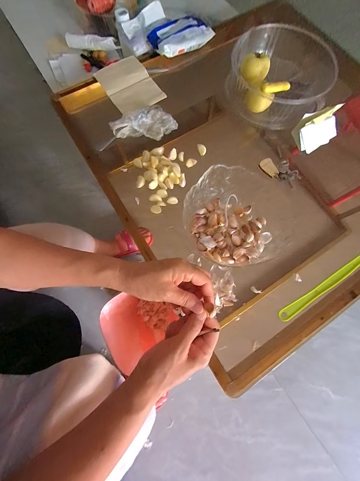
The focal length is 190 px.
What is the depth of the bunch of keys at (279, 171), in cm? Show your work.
Opposite edges: (258, 163), (293, 188)
True size: about 9.9 cm
Size in the image = sqrt((293 - 258)^2 + (188 - 163)^2) = 43 px
Depth = focal length * true size / size in the image = 190 * 9.9 / 43 = 43.7 cm
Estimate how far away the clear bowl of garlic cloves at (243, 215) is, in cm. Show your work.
Opposite edges: (183, 219), (286, 219)
True size: about 20.2 cm
Size in the image = 286 - 183 = 103 px
Depth = focal length * true size / size in the image = 190 * 20.2 / 103 = 37.3 cm
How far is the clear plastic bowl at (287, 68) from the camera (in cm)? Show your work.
Opposite edges: (226, 77), (337, 77)
True size: about 27.7 cm
Size in the image = 337 - 226 = 111 px
Depth = focal length * true size / size in the image = 190 * 27.7 / 111 = 47.4 cm
